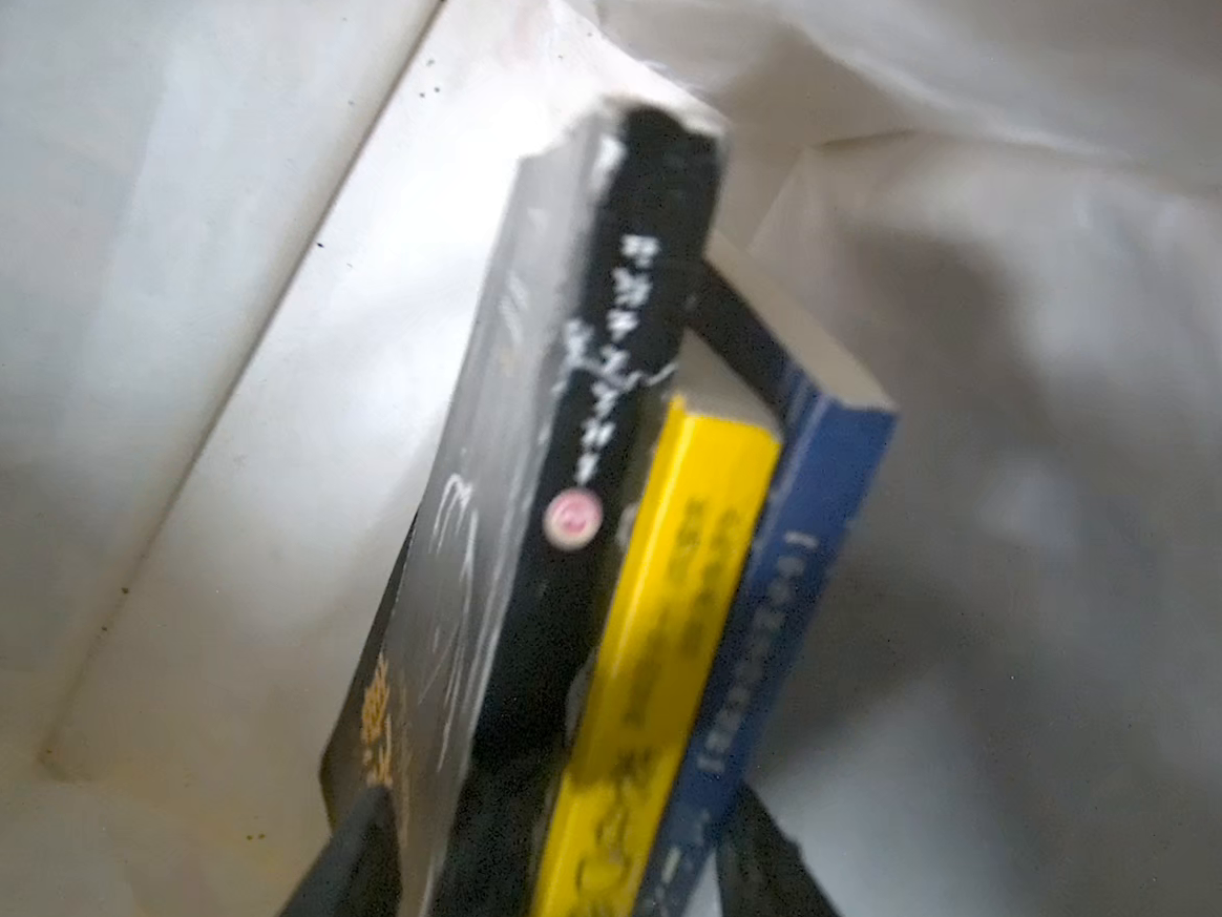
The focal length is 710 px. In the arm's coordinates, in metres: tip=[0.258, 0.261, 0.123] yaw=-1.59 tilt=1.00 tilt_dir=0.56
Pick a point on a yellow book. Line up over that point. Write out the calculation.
Yellow book: pixel (722, 433)
Where the gripper would land: (537, 823)
Gap right in the picture ~ 0.039 m
Gap up in the picture ~ 0.040 m
Picture right, in the arm's axes = (cos(yaw), sin(yaw)) = (cos(-1.59), sin(-1.59)) = (-0.019, -1.000)
Picture up, in the arm's axes = (-sin(yaw), cos(yaw)) = (1.000, -0.019)
Move = gap right * picture right + gap up * picture up = 0.039 * (-0.019, -1.000) + 0.040 * (1.000, -0.019) = (0.039, -0.040) m
New position = tip + move = (0.258, 0.261) + (0.039, -0.040) = (0.297, 0.221) m
Distance to move = sqrt(0.039**2 + (-0.040)**2) = 0.056 m
Lined up already (within 0.02 m)? 0.056 >= 0.02, so no
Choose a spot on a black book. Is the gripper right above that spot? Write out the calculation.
Black book: pixel (491, 617)
Where the gripper would land: (537, 823)
Gap right in the picture ~ 0.013 m (as if seen from straight overhead; perspective puts the point's pixel left of the landing spot)
Gap up in the picture ~ 0.023 m
Picture right, in the arm's axes = (cos(yaw), sin(yaw)) = (cos(-1.59), sin(-1.59)) = (-0.019, -1.000)
Picture up, in the arm's axes = (-sin(yaw), cos(yaw)) = (1.000, -0.019)
Move = gap right * picture right + gap up * picture up = 0.013 * (-0.019, -1.000) + 0.023 * (1.000, -0.019) = (0.023, -0.013) m
New position = tip + move = (0.258, 0.261) + (0.023, -0.013) = (0.281, 0.248) m
Distance to move = sqrt(0.023**2 + (-0.013)**2) = 0.026 m
Lined up (within 0.02 m)? 0.026 >= 0.02, so no
